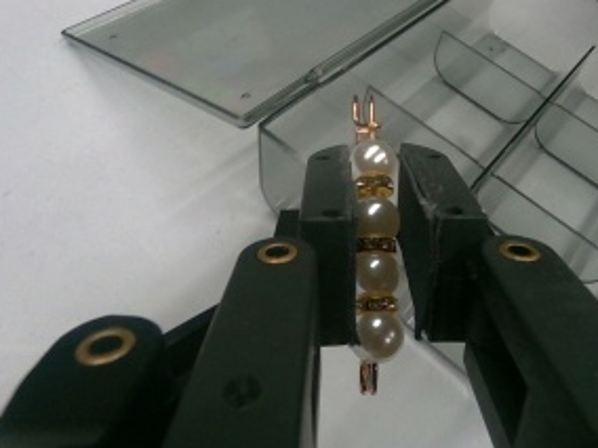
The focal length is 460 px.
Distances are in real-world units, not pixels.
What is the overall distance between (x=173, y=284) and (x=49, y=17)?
15.3cm

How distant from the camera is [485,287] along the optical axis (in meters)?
0.070

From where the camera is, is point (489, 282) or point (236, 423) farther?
point (489, 282)

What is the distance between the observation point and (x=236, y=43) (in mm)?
230

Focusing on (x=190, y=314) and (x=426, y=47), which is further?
(x=426, y=47)

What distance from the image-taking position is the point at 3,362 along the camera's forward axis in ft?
0.482

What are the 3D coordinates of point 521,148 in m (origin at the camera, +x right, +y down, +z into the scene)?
(0.108, -0.037, 0.210)

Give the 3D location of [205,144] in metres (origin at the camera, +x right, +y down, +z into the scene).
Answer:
(-0.039, -0.034, 0.196)

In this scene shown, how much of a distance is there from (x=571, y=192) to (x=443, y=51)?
94 mm

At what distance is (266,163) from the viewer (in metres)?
0.156

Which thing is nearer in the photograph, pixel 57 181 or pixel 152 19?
pixel 57 181

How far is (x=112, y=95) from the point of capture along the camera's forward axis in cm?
20.5

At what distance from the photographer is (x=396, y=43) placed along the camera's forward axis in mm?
183

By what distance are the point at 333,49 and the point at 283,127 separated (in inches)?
3.91

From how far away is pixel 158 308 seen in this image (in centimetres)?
15.8

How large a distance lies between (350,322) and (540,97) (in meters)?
0.207

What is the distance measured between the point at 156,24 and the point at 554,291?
0.228 metres

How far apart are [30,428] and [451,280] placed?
6.2cm

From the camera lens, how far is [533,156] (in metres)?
0.208

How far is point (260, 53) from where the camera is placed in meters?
0.228

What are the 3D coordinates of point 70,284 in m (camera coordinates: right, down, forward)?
(-0.075, 0.020, 0.161)

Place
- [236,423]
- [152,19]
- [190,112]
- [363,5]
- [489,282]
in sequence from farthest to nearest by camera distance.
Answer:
[363,5], [152,19], [190,112], [489,282], [236,423]

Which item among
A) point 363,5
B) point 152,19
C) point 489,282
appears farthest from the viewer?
point 363,5
